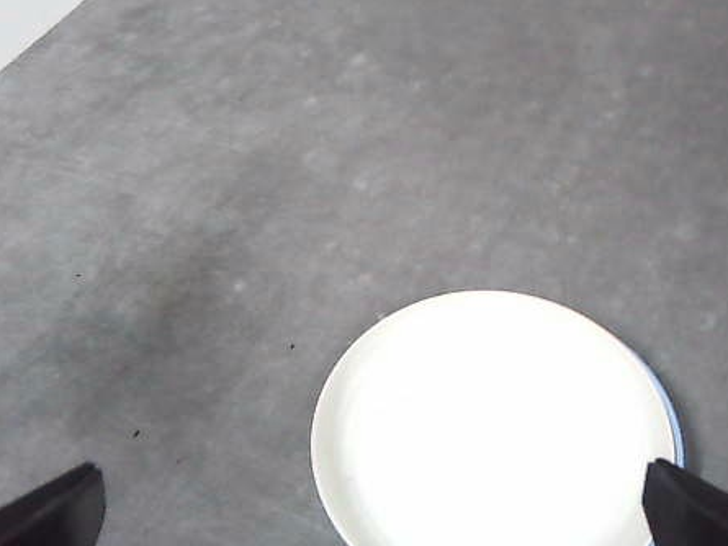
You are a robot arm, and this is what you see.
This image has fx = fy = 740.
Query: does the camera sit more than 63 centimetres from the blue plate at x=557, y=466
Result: no
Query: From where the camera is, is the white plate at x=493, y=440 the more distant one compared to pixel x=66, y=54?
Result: no
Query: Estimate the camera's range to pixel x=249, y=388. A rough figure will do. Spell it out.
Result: fifty-one centimetres
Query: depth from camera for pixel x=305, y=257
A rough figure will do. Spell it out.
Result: fifty-eight centimetres
